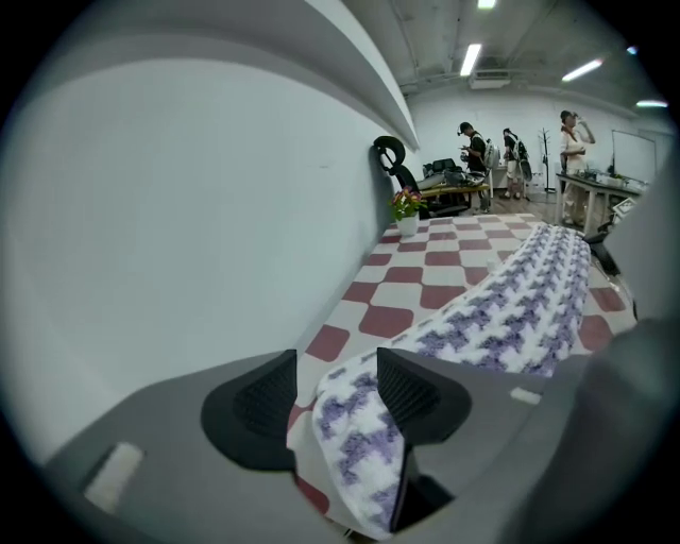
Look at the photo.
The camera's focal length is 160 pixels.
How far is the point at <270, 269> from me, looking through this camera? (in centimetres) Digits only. 26.6
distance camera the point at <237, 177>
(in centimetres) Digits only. 20.9
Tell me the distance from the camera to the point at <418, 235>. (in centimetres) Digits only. 49.9
